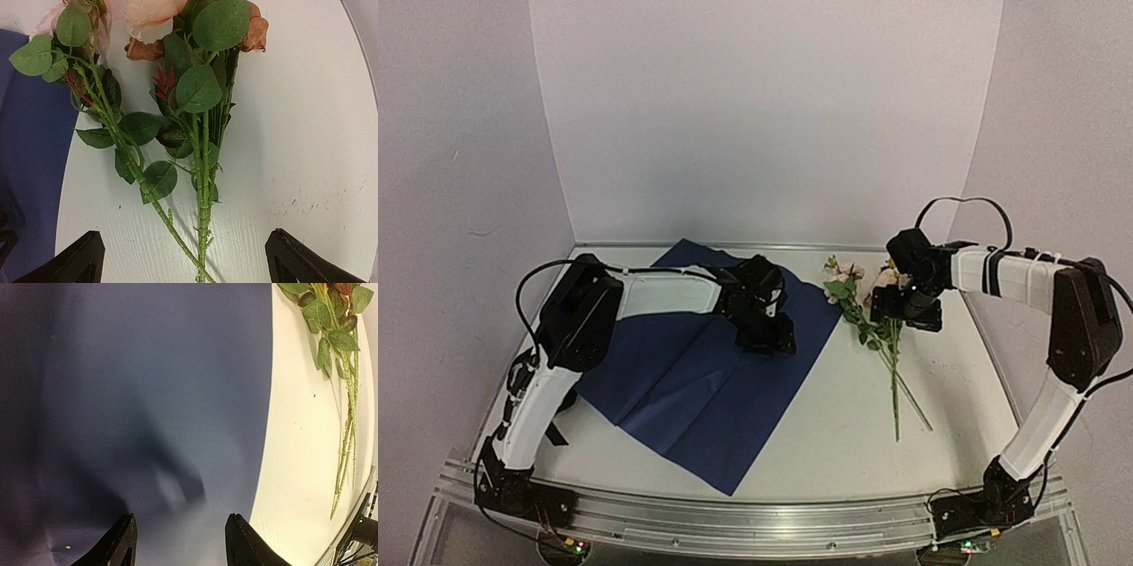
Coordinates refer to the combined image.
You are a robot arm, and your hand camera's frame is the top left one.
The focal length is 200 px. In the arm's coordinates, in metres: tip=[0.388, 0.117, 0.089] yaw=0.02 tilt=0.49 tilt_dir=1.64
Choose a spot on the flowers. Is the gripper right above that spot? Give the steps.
Flowers: at (198, 100)
Going straight down, the gripper lands at: (189, 198)
Gap right in the picture ≈ 0.007 m
Gap up in the picture ≈ 0.082 m
Picture right, in the arm's axes = (cos(yaw), sin(yaw)) = (cos(0.02), sin(0.02)) = (1.000, 0.020)
Picture up, in the arm's axes = (-sin(yaw), cos(yaw)) = (-0.020, 1.000)
Move = gap right × picture right + gap up × picture up = 0.007 × (1.000, 0.020) + 0.082 × (-0.020, 1.000) = (0.005, 0.082) m
New position = tip + move = (0.388, 0.117) + (0.005, 0.082) = (0.393, 0.199) m
Distance to move = √(0.005² + 0.082²) = 0.082 m
Lined up (within 0.02 m)? 0.082 ≥ 0.02, so no
